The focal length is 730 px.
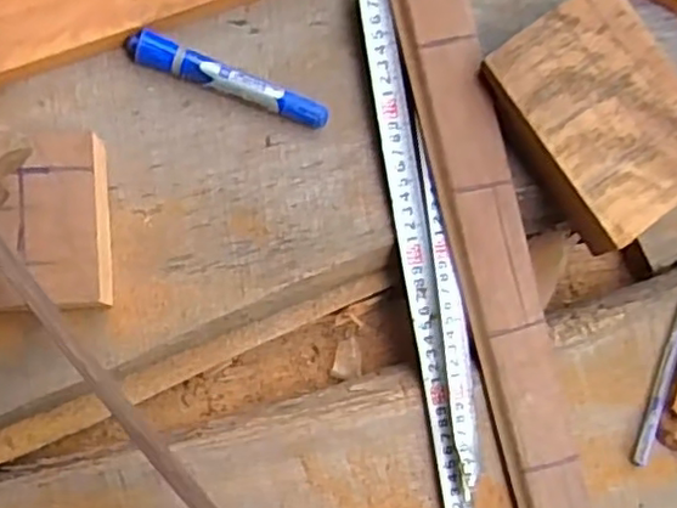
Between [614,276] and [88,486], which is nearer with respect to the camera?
[88,486]

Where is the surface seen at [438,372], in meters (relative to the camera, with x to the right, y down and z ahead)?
(0.068, 0.083, 0.504)

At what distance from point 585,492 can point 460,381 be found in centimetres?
12.1

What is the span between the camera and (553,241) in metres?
0.571

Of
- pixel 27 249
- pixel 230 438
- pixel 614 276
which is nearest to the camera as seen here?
pixel 27 249

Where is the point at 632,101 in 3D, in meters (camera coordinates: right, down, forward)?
(0.191, -0.096, 0.508)

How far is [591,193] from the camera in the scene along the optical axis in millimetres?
495

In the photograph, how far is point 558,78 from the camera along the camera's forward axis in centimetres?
50.3

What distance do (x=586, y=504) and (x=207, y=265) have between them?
0.315m

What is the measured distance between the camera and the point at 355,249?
0.508m

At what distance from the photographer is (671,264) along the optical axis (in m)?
0.562

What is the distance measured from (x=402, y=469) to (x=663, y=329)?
0.694 feet

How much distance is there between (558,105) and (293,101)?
17.3 cm

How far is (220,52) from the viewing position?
517 millimetres

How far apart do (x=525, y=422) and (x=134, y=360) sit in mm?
271

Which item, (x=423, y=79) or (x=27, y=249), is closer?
(x=27, y=249)

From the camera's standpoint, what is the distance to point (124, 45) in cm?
50.1

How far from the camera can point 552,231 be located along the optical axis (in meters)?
0.572

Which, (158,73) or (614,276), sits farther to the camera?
(614,276)

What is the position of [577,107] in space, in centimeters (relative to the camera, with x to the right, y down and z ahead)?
(15.4, -9.2, 50.3)

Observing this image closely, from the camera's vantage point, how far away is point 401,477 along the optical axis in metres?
0.501

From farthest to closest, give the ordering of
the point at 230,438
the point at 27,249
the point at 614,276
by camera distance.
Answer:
the point at 614,276 > the point at 230,438 > the point at 27,249

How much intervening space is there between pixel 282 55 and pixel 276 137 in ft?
0.189
